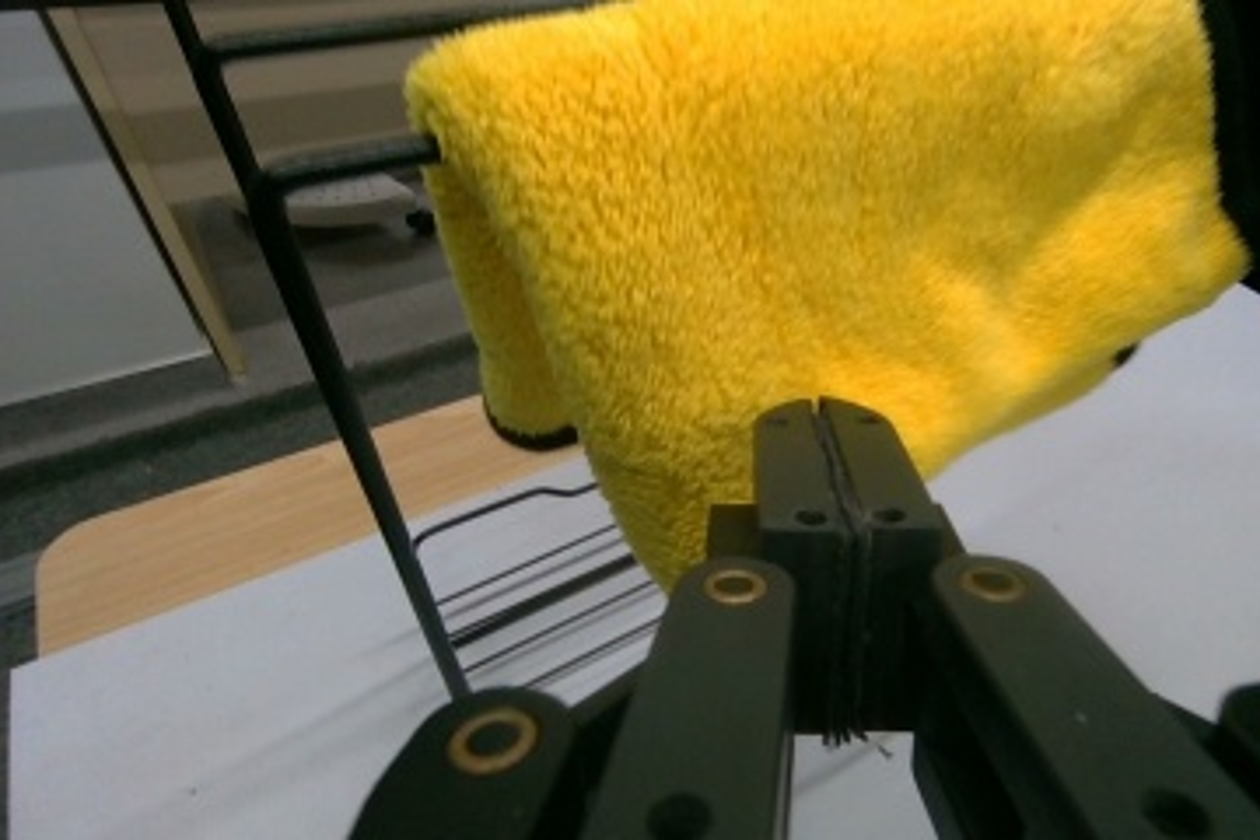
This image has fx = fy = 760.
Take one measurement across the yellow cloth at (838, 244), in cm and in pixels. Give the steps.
Actual size ≈ 14.2 cm
Edge pixels: (475, 328), (1212, 158)
Size in pixels = √((1212 − 475)² + (328 − 158)²) = 756 px
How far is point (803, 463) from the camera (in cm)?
9.0
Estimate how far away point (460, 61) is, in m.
0.099
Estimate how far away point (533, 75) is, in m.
0.102
